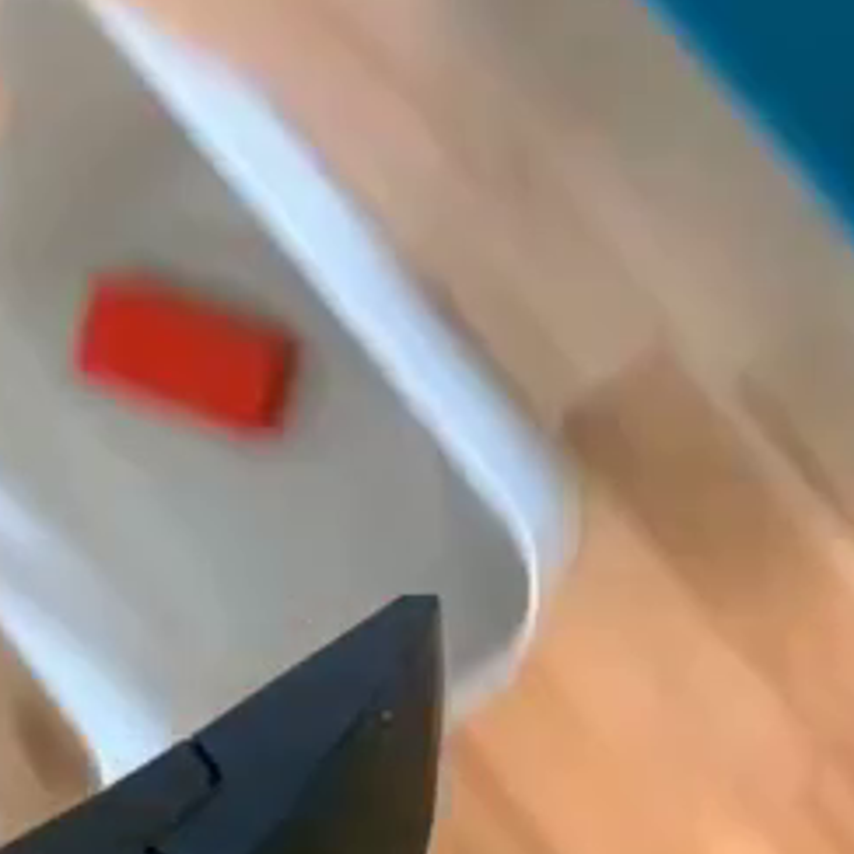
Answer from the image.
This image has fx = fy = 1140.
Prompt: Tell me if the red block at pixel x=201, y=358 is wider than 1.3 centimetres.
Response: Yes.

